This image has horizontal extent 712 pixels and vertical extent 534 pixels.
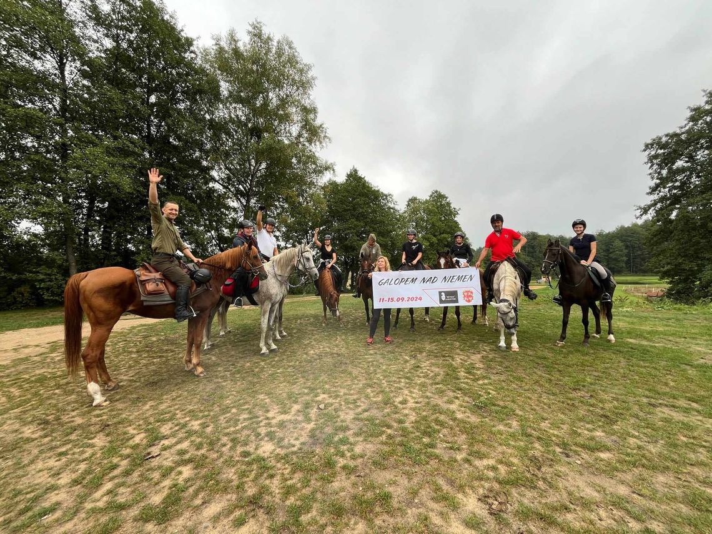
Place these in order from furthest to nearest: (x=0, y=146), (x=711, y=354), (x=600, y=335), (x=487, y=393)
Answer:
(x=0, y=146) > (x=600, y=335) > (x=711, y=354) > (x=487, y=393)

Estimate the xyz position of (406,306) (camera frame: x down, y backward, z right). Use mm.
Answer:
(1145, -7109, 1481)

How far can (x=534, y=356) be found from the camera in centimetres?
562

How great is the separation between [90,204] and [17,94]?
6060 millimetres

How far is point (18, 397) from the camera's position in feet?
14.4

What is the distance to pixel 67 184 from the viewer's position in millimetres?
13758

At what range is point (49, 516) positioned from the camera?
2184mm

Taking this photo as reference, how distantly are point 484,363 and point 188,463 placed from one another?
534cm

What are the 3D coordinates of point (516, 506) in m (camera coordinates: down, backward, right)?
(2.09, -2.13, 1.40)

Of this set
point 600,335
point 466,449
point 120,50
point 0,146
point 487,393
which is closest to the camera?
point 466,449

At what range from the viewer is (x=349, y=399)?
4.08 m

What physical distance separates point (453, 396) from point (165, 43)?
27177 millimetres

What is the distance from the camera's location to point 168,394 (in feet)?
14.4

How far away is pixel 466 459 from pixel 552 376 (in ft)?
10.2

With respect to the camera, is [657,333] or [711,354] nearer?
[711,354]

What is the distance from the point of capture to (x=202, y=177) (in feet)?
65.9

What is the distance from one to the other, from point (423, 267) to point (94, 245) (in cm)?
2220

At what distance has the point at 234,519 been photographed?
209 centimetres

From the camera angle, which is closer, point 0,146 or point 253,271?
point 253,271

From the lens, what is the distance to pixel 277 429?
11.0 feet

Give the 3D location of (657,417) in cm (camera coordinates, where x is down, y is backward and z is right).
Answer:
(205, -333, 411)

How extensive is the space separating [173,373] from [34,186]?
16033mm

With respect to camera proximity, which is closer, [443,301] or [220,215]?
[443,301]
